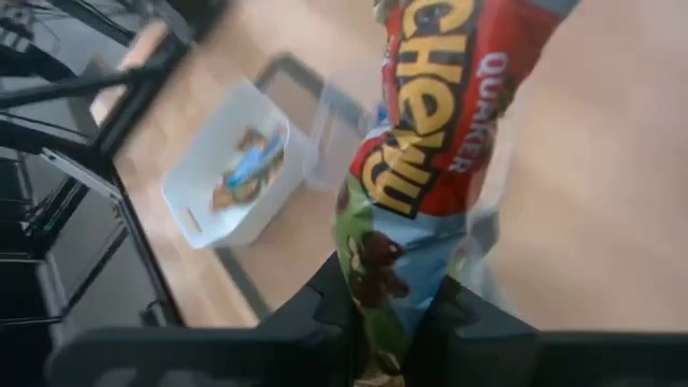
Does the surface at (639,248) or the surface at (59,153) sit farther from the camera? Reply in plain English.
Of the surface at (639,248) and the surface at (59,153), the one sitting further away is the surface at (59,153).
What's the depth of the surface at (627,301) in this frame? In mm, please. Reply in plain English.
The distance between the lens and the surface at (627,301) is 292 millimeters.
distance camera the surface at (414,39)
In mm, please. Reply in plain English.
From the lens, the surface at (414,39) is about 59 millimeters away.
